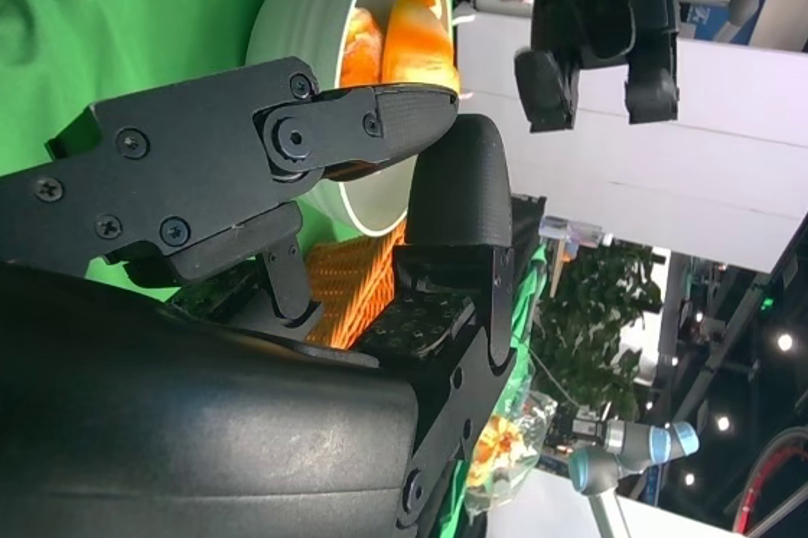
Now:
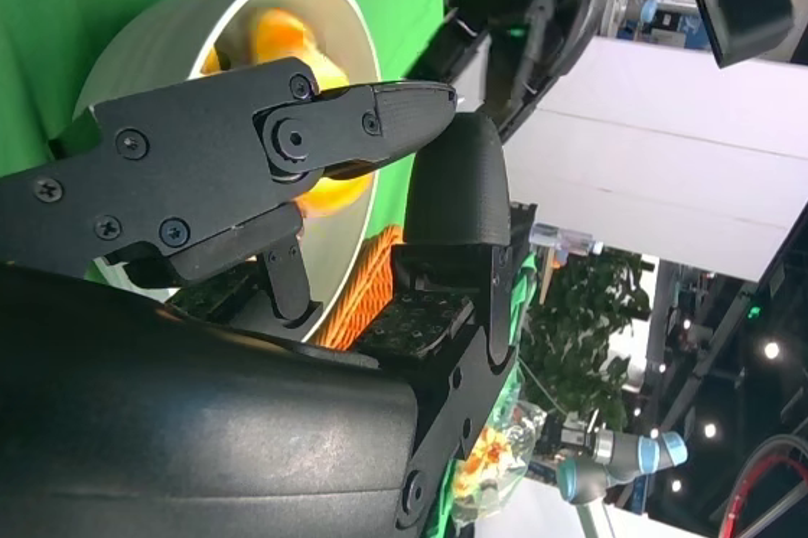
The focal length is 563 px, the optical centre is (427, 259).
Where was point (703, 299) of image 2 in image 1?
[715, 291]
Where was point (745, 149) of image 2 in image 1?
[756, 139]
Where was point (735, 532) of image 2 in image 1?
[749, 525]
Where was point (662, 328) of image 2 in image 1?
[674, 320]
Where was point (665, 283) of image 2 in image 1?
[677, 275]
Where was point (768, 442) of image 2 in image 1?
[782, 434]
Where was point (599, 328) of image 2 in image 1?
[610, 321]
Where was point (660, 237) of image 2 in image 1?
[670, 229]
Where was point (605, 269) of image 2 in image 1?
[615, 262]
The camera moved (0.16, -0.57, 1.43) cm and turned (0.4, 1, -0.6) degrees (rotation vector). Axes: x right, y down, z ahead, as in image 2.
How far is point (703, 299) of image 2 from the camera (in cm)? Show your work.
In image 1: (715, 291)
Lens distortion: small
Without the rotation = (715, 291) rotated by (-0.4, -1, 0.6) degrees = (702, 298)
Parallax in x = 702 − 703 = -1 px, too small to triangulate
Depth ≈ 515.4 cm
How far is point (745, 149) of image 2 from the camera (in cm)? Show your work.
In image 1: (756, 139)
Lens distortion: small
Without the rotation = (756, 139) rotated by (-0.4, -1, 0.6) degrees = (744, 148)
Parallax in x = 744 − 745 = -1 px, too small to triangulate
Depth ≈ 246.7 cm
